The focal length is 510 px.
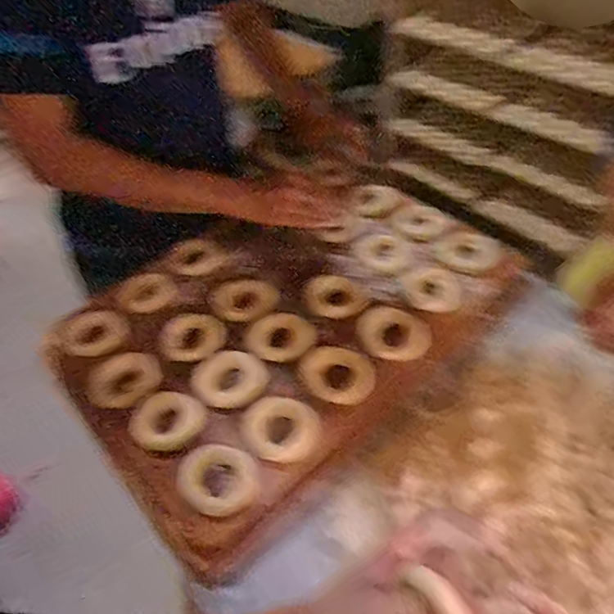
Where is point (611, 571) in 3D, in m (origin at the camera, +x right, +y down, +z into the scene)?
(0.307, 0.268, 0.518)

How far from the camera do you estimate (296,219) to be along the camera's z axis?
83.1 centimetres

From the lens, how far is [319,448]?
596mm

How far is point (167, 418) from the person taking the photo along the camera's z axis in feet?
2.033

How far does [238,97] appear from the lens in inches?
22.61

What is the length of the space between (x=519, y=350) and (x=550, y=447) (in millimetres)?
134

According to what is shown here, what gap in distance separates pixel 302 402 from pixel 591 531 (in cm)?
34.1

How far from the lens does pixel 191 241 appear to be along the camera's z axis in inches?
30.92

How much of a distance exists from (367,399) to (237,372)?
6.58 inches

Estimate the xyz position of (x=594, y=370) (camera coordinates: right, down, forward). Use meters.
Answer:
(0.365, 0.081, 0.651)

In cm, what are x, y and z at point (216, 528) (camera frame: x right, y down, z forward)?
(-9.7, 23.7, 54.9)

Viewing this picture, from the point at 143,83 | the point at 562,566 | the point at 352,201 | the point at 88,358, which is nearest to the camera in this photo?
the point at 143,83

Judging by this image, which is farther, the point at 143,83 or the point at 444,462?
the point at 444,462

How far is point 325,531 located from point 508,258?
0.461m

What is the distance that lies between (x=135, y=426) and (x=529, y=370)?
500mm

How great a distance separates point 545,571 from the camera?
52.1cm

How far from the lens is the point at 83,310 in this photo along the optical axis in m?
0.726

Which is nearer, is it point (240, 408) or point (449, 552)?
point (449, 552)

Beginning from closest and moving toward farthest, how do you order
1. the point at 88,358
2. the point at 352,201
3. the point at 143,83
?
the point at 143,83, the point at 88,358, the point at 352,201

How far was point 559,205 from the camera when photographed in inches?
69.00

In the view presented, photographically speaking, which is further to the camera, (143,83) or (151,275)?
(151,275)

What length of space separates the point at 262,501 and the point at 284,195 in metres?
0.450

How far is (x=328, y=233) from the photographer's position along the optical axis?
2.716 ft
